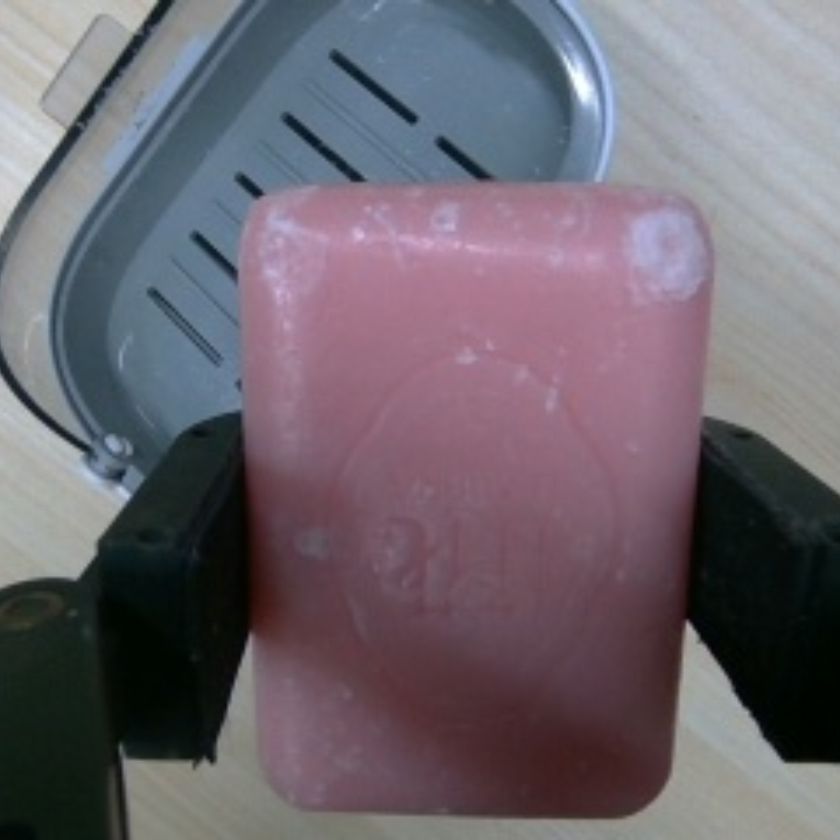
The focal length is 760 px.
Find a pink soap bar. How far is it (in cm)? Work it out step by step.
Pixel: (474, 316)
Edges: (250, 500), (691, 500)
Size in the image = 691 − 250 = 441 px
Actual size ≈ 4.7 cm
Depth = focal length × actual size / size in the image = 760 × 4.7 / 441 = 8.1 cm
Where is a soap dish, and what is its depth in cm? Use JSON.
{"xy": [257, 96], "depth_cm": 16.6}
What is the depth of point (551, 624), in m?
0.081
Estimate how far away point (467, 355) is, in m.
0.076
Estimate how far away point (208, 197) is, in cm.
17.0
